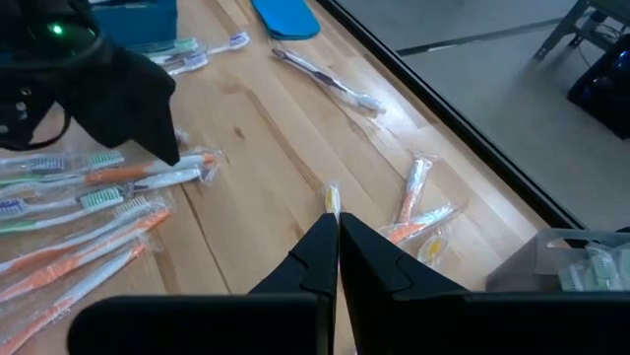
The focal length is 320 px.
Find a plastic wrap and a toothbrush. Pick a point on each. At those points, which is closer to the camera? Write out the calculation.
Plastic wrap: at (423, 163), depth ≈ 39.5 cm
Toothbrush: at (357, 99), depth ≈ 45.5 cm
Depths: 39.5 < 45.5
Answer: plastic wrap
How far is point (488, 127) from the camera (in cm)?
193.5
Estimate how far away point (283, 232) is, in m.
0.314
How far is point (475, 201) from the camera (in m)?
0.384
